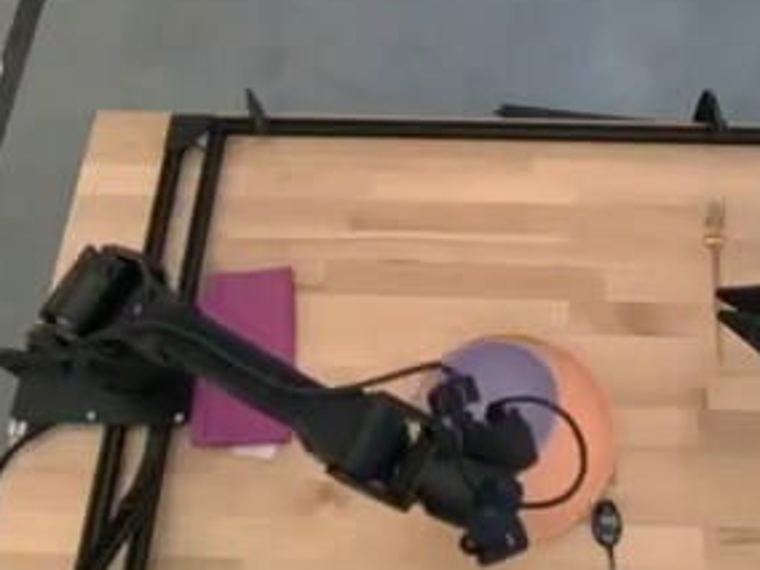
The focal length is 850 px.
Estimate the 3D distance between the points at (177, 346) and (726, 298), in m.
0.542
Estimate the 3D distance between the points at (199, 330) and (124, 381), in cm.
29.7
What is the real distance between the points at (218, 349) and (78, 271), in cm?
13.5
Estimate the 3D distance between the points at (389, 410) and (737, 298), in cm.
40.1
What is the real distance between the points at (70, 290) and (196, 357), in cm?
12.1
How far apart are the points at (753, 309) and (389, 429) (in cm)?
42.3
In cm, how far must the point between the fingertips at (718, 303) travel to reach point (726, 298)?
2.1
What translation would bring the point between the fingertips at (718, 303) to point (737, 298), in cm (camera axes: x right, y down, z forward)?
2.4, -0.5, 1.6
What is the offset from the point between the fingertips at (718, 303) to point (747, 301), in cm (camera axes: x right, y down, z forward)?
3.5, -0.2, 1.8
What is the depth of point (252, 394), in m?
0.666
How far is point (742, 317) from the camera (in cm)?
85.4
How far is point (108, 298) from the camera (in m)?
0.684
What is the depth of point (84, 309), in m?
0.673
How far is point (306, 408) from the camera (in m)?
0.681
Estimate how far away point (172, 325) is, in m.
0.650
